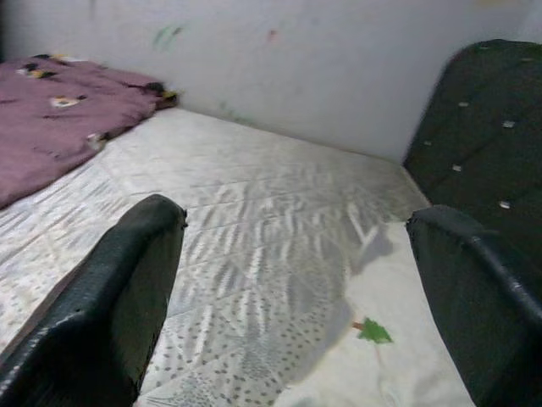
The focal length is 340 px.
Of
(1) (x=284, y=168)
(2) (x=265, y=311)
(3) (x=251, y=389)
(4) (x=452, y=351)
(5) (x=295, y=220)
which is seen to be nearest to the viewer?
(4) (x=452, y=351)

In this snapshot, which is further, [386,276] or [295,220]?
[295,220]

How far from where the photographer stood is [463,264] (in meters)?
0.075

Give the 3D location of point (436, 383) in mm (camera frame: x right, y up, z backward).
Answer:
(191, -209, -395)

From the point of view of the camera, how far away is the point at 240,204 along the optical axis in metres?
0.938

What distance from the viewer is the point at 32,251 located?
627 mm

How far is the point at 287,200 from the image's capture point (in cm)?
102.1

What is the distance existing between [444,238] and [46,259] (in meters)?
0.702

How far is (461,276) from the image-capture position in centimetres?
7.6

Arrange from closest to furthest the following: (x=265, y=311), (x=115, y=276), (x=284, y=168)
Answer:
1. (x=115, y=276)
2. (x=265, y=311)
3. (x=284, y=168)

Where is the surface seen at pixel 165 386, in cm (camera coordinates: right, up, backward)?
(-14.1, -25.2, -47.0)

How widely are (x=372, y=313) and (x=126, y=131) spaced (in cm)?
101.5

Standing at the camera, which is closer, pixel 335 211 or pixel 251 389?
pixel 251 389

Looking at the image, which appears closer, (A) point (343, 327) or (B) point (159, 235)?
(B) point (159, 235)

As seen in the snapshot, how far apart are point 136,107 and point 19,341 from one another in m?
1.384

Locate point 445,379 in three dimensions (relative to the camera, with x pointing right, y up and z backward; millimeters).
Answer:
(202, -206, -399)

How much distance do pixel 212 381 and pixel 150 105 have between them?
1153 millimetres

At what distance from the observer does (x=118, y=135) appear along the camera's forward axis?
1.147 metres

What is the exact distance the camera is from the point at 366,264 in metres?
0.632

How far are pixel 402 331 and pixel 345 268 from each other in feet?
1.135

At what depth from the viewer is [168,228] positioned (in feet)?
0.270

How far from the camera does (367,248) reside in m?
0.730

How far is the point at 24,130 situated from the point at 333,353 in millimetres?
1014
